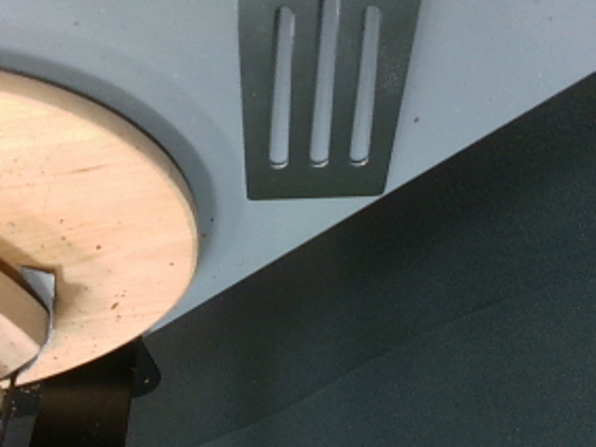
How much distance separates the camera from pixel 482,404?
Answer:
Roughly 0.298 m.
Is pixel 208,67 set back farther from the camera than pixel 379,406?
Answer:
No.
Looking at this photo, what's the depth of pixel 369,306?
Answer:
Roughly 0.376 m.
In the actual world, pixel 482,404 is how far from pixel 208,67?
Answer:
Roughly 0.214 m.
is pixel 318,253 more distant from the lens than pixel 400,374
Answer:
Yes.
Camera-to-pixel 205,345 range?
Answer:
Roughly 0.448 m.
